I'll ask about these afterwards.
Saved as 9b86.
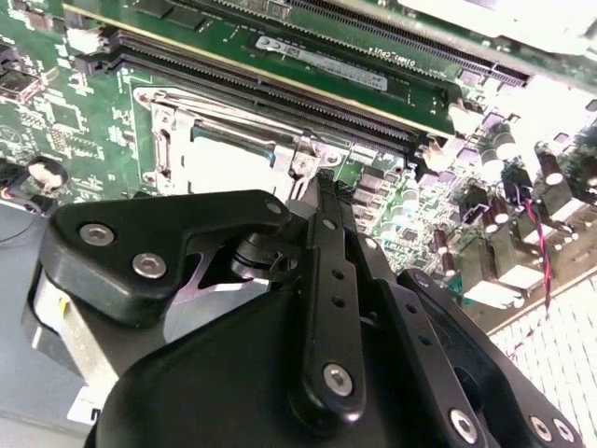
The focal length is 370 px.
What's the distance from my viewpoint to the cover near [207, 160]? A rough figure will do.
188 millimeters or so.
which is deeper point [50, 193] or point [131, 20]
Point [50, 193] is farther.
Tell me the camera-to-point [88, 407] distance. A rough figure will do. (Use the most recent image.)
Close to 195 millimeters.
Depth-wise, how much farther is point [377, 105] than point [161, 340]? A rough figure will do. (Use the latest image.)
That's about 51 millimeters.
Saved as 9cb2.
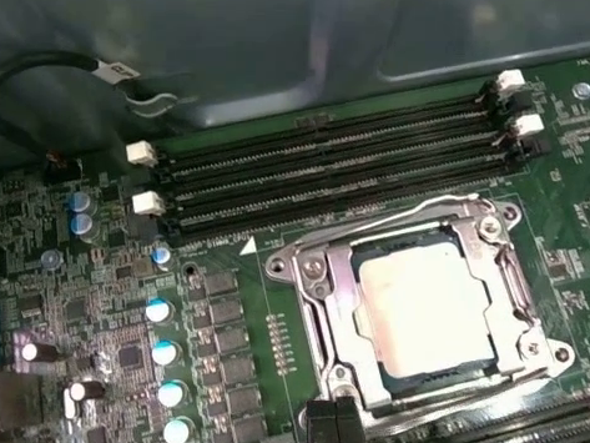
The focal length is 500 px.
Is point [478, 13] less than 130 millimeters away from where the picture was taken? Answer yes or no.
no
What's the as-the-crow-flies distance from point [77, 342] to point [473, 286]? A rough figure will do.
144 millimeters or so.
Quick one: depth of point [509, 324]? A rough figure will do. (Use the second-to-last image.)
I'd say 193 millimeters.
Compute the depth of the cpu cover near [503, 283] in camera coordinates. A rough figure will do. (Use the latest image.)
Roughly 180 millimeters from the viewpoint.
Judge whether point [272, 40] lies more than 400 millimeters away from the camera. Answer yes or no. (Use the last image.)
no
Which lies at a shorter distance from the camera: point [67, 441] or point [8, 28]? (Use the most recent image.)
Should be point [8, 28].
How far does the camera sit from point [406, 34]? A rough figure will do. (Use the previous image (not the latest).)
Its depth is about 124 millimeters.
